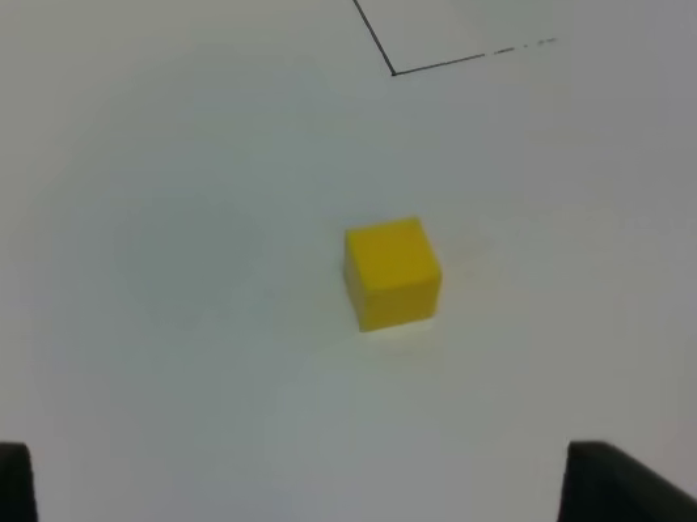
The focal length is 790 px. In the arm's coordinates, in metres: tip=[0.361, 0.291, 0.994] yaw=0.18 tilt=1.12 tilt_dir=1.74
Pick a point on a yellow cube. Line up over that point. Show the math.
Yellow cube: pixel (392, 274)
Where the gripper would land: below the picture
Offset right in the picture ≈ 0.052 m
Offset up in the picture ≈ 0.184 m
Picture right, in the arm's axes = (cos(yaw), sin(yaw)) = (cos(0.18), sin(0.18)) = (0.984, 0.179)
Picture up, in the arm's axes = (-sin(yaw), cos(yaw)) = (-0.179, 0.984)
Move = offset right · picture right + offset up · picture up = 0.052 · (0.984, 0.179) + 0.184 · (-0.179, 0.984) = (0.018, 0.190) m
Target = tip + move = (0.361, 0.291) + (0.018, 0.190) = (0.379, 0.481) m
Distance to move = √(0.018² + 0.190²) = 0.191 m
Lined up before moving (within 0.02 m)? 0.191 ≥ 0.02, so no
